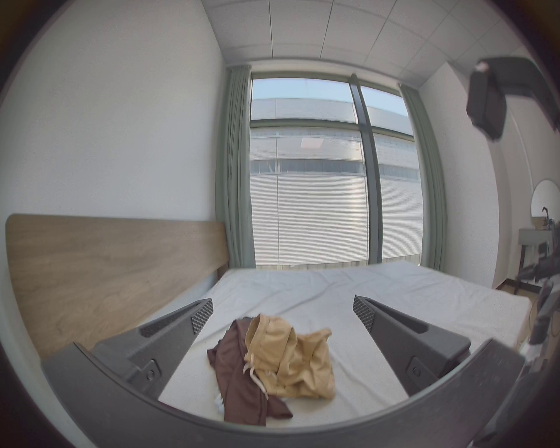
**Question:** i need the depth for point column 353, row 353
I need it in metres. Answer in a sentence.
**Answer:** That's 0.41 m.

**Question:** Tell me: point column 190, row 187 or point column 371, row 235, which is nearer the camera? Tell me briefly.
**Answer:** Looks like point column 190, row 187.

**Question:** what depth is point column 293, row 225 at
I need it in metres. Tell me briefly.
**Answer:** Looks like 1.61 m.

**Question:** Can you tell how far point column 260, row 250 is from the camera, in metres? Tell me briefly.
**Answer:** Estimated at 1.60 m.

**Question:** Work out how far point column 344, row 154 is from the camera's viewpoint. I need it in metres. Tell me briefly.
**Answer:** 1.62 m.

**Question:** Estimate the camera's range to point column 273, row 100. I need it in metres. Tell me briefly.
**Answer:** About 1.65 m from the camera.

